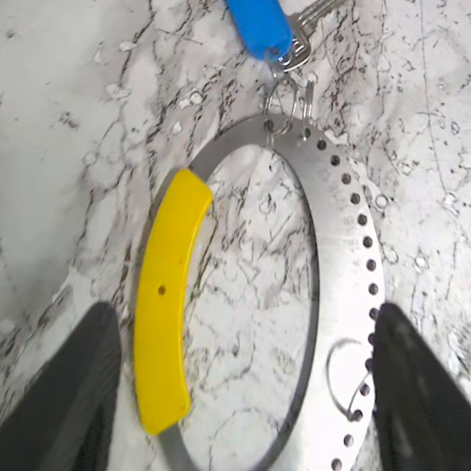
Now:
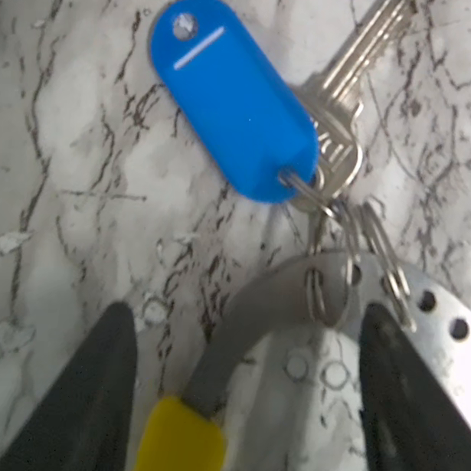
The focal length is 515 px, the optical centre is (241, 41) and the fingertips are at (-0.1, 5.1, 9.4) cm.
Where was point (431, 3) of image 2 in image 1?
out of view
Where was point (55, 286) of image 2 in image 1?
[146, 73]
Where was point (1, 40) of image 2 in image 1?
out of view
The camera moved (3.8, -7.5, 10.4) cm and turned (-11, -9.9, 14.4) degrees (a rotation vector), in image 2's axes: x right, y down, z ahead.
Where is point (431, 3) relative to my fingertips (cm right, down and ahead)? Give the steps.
Same point in image 1: out of view, so can't triangulate
Depth by eye ≈ 12.0 cm
Right of the camera = (x - centre x) × depth / focal length = (431 - 241) × 12.0 / 515 = 4.4 cm
Down from the camera = (y - centre y) × depth / focal length = (3 - 41) × 12.0 / 515 = -0.9 cm
From the fingertips = (right, down, depth) - fingertips = (4.4, -0.9, 12.0) - (-0.1, 5.1, 9.4) = (4.5, -6.0, 2.6) cm
If I closed now, would that point be between the fingertips? no
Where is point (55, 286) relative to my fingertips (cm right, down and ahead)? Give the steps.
Same point in image 1: (146, 73)
Lens distortion: small
Corrected for the turn = (146, 73) rotated by (11, 9.9, -14.4) degrees = (234, -14)
Parallax in y = -14 - 286 = -300 px
Pixels from centre = -14 - 41 = -55 px
Depth = (focal length × move down - pixels from centre × move ahead) / parallax = (515 × (-7.5) - (-55) × 10.4) / (-300) = (-3862.5 - (-572)) / (-300) = -3290.5 / (-300) = 11.0 cm
Right of the camera ≈ -4.0 cm
Down from the camera ≈ 4.9 cm
From the fingertips = (right, down, depth) - fingertips = (-4.0, 4.9, 11.0) - (-0.1, 5.1, 9.4) = (-3.9, -0.2, 1.6) cm
If I closed now, would that point be between the fingertips? no
